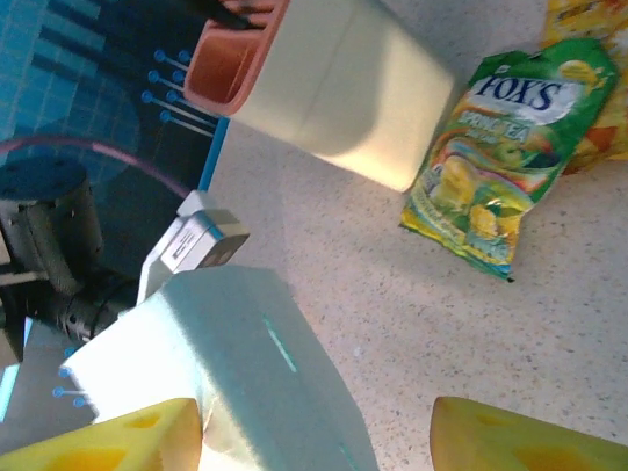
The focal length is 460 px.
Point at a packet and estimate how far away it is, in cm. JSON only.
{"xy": [521, 118], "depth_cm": 31.2}
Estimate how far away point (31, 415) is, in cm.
77.5
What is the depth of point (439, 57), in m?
0.381
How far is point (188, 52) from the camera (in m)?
0.795
